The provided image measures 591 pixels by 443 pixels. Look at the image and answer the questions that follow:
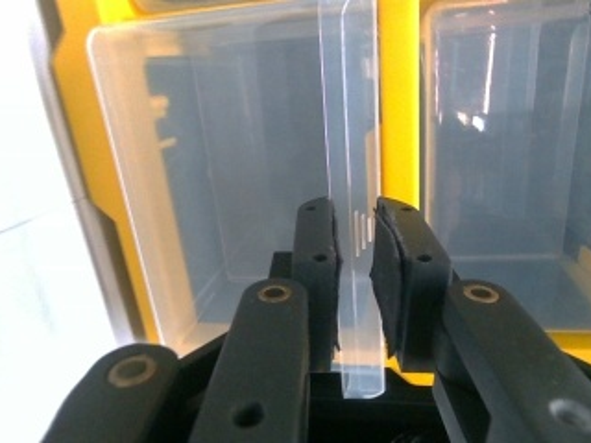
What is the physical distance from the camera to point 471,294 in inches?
2.82

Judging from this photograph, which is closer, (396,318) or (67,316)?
(396,318)

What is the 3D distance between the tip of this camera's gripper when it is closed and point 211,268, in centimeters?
7.9

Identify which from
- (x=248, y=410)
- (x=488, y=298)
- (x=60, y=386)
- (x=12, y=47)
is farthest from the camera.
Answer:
(x=60, y=386)

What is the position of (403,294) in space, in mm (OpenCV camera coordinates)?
(22, 15, 80)

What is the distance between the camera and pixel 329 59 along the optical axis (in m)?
0.087

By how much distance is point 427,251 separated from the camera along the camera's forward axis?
0.259ft

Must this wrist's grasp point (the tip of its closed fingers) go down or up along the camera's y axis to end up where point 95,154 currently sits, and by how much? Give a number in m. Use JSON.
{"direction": "up", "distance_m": 0.028}

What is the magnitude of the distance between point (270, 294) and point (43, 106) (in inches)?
3.52

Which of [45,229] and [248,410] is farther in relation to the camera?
[45,229]

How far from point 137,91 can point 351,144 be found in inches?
3.25

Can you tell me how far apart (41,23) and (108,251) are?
0.080 m

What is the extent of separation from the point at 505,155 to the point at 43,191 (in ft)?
0.582

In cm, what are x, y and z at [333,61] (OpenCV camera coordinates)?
(0.8, -3.5, 8.7)

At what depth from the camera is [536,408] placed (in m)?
0.048

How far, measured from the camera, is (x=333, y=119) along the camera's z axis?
89mm

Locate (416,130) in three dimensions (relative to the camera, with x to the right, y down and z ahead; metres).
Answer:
(0.035, -0.026, 0.113)

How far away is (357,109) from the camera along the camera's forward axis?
3.50 inches

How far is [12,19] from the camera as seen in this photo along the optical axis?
0.101m

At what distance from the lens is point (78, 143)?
0.131 m

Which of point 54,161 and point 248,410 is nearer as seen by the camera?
point 248,410

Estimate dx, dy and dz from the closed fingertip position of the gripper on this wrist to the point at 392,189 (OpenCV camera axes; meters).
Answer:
(0.013, -0.016, 0.008)

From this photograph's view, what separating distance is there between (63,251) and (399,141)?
0.106 metres

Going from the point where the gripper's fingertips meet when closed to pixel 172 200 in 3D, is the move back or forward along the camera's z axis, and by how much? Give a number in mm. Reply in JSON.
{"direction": "forward", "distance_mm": 51}

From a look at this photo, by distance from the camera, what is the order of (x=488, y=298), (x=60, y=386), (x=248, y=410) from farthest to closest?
1. (x=60, y=386)
2. (x=488, y=298)
3. (x=248, y=410)

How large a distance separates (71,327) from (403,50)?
0.133 m

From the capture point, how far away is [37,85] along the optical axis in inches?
4.43
